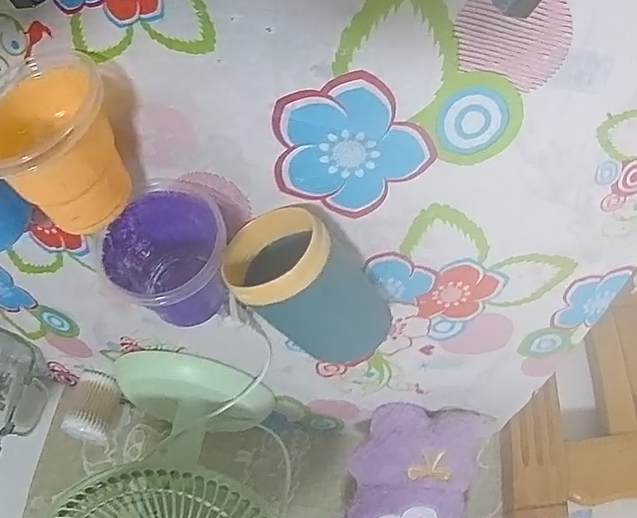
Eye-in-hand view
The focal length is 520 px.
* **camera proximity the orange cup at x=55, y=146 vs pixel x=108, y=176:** orange cup at x=55, y=146
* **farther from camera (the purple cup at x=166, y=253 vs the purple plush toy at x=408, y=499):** purple plush toy
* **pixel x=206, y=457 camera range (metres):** 0.603
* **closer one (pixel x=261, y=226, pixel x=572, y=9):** pixel x=572, y=9
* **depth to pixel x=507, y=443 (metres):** 0.579
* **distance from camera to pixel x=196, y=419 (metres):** 0.511
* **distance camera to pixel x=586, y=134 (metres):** 0.249
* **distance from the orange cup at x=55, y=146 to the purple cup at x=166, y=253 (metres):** 0.145
